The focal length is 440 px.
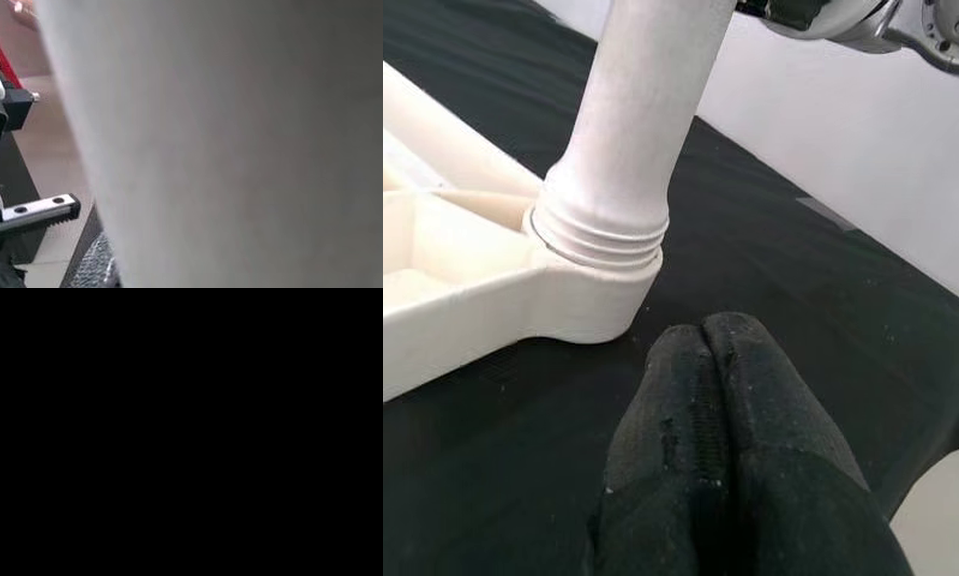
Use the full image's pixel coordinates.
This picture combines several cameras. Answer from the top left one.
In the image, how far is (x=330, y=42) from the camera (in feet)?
0.141

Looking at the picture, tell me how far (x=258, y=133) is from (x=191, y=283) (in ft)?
0.084

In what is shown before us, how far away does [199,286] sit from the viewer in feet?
0.205

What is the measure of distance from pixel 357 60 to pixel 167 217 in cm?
3.1

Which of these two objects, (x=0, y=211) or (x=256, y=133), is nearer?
(x=256, y=133)

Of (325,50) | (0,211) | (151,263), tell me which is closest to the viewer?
(325,50)

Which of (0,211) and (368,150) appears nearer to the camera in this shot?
(368,150)

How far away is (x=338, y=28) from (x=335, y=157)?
15mm

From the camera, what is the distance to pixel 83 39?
0.051m

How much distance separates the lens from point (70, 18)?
0.050 m

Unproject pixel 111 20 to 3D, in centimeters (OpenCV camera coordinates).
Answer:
(-0.9, -1.3, 4.7)

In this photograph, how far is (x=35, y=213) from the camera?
0.787 feet

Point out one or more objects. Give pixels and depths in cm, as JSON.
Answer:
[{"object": "leg", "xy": [279, 106], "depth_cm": 4.7}]

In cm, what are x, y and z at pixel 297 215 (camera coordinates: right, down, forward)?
(1.3, 0.9, 5.3)

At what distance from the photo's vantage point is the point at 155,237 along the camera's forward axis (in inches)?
2.40

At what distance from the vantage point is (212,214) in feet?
0.183

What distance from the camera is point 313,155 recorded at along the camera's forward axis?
1.94 inches
